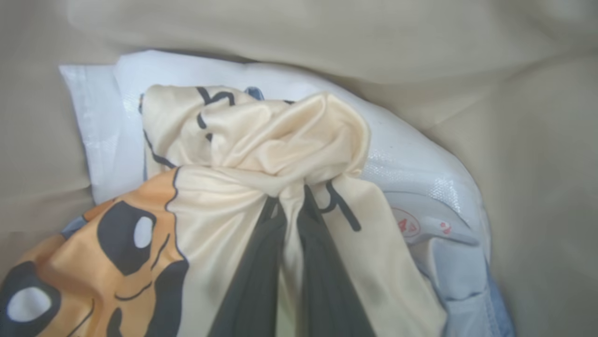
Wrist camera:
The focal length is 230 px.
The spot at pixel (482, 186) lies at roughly 228 mm from the camera.
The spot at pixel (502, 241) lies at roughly 221 mm from the camera.
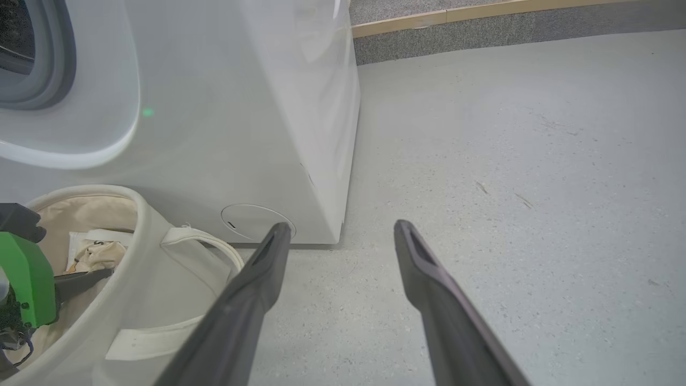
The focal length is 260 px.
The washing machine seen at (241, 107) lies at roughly 224 mm from the camera.
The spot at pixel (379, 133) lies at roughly 608 mm from the camera.
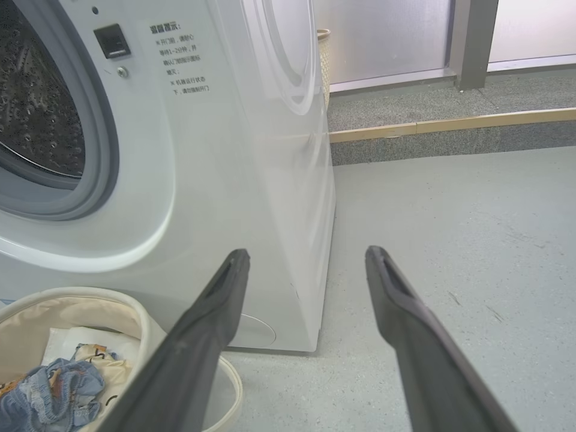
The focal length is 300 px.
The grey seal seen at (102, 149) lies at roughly 296 mm from the camera.
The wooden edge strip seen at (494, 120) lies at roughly 793 mm from the camera.
